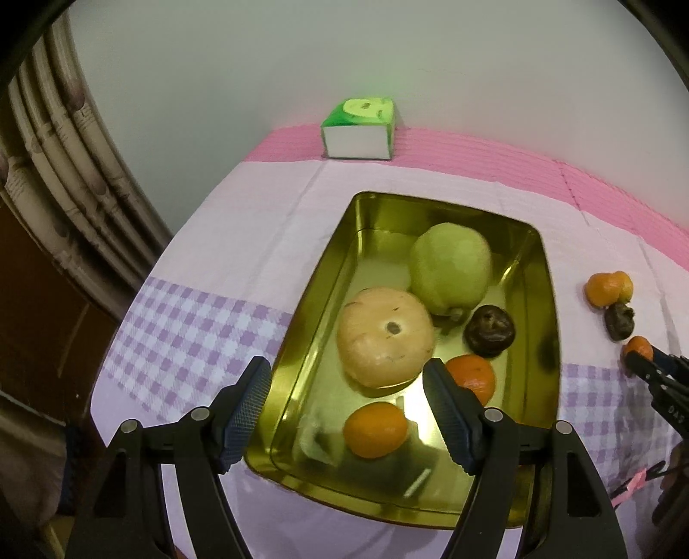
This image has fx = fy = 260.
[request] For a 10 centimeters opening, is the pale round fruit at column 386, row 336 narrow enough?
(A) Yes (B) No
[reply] A
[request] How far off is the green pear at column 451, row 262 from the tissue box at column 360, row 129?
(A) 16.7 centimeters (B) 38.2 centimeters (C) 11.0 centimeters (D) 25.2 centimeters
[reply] D
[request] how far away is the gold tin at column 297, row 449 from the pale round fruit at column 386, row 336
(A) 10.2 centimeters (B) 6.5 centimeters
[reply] A
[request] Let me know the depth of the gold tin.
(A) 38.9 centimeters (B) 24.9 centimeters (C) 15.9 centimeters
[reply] C
